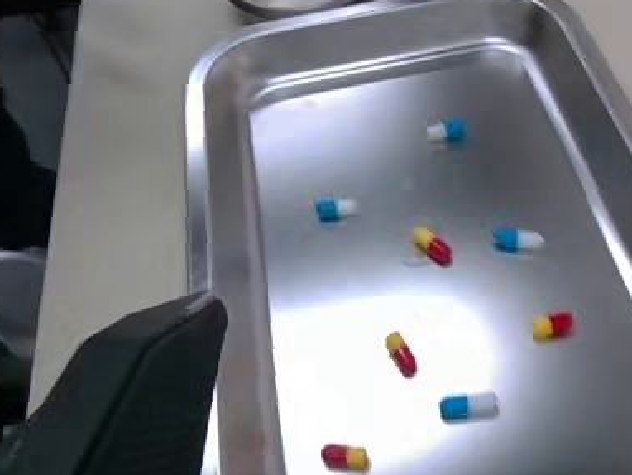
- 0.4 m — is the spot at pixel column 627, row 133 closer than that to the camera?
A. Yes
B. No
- A.
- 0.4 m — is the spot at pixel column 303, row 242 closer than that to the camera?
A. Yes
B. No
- A.
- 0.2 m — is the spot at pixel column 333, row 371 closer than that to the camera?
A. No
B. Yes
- A.
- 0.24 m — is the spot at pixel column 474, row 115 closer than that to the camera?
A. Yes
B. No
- B.
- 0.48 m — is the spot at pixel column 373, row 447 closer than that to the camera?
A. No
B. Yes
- B.
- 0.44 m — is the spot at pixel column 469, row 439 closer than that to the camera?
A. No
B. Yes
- B.
